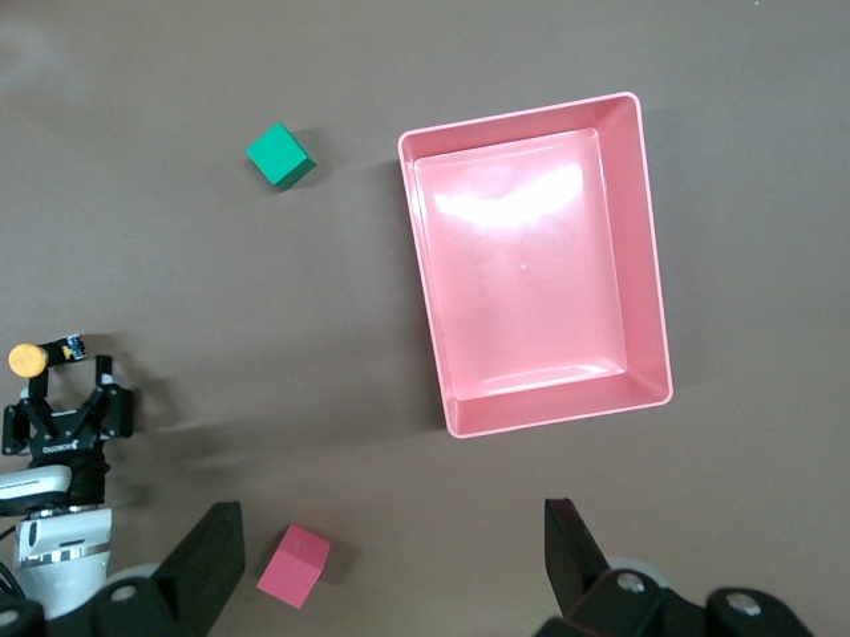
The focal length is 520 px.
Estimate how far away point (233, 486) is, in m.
0.667
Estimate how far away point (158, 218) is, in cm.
61.9
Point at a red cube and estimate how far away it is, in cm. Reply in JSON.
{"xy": [294, 564], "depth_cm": 61.7}
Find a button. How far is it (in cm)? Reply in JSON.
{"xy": [24, 357], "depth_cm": 55.9}
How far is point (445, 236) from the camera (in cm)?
61.5
